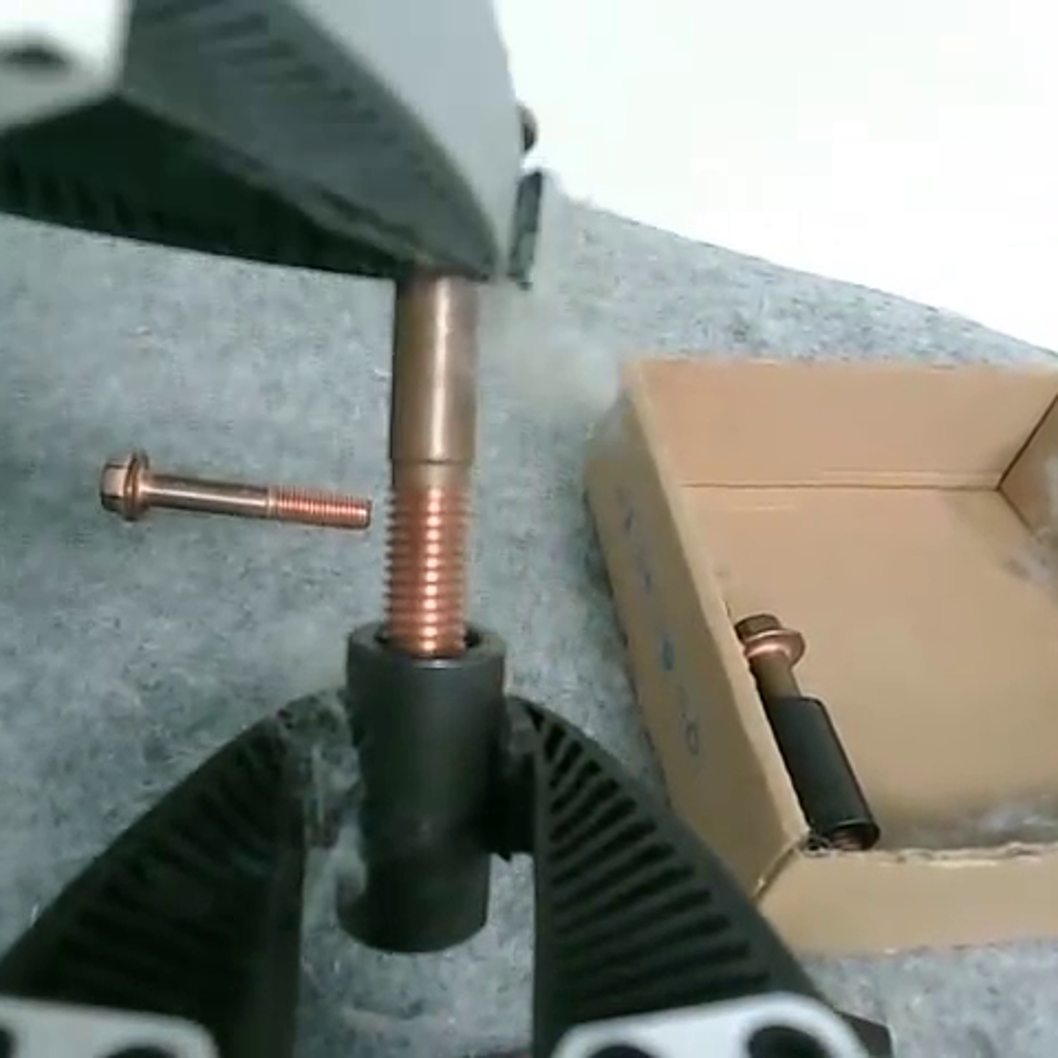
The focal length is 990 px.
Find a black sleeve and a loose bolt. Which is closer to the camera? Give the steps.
Black sleeve: pixel (426, 673), depth: about 10.7 cm
Loose bolt: pixel (234, 497), depth: about 28.5 cm
Depths: 10.7 < 28.5
Closer: black sleeve
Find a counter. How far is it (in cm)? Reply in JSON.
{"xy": [7, 728], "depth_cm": 23.1}
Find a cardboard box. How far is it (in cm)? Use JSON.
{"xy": [675, 629], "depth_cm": 23.2}
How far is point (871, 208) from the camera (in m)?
0.422
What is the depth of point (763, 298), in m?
0.424
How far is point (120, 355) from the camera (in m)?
0.342
